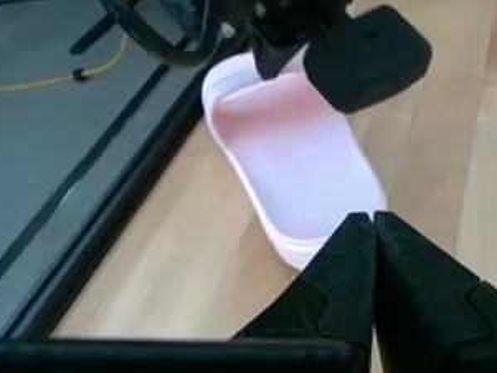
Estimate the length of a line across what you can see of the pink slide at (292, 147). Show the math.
Physical span ≈ 8.9 cm
Edges: (239, 177), (345, 119)
Span in the image = sqrt((345 - 239)^2 + (177 - 119)^2) = 121 px
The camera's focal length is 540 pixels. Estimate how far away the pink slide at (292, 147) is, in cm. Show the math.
Distance from the camera = focal length * physical span / span in the image = 540 * 8.9 / 121 = 39.7 cm
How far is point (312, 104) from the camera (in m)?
0.421
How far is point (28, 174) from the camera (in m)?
2.125
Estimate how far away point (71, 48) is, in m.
2.890
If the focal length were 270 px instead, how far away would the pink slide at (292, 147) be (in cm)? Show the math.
Distance from the camera = focal length * physical span / span in the image = 270 * 8.9 / 121 = 19.9 cm
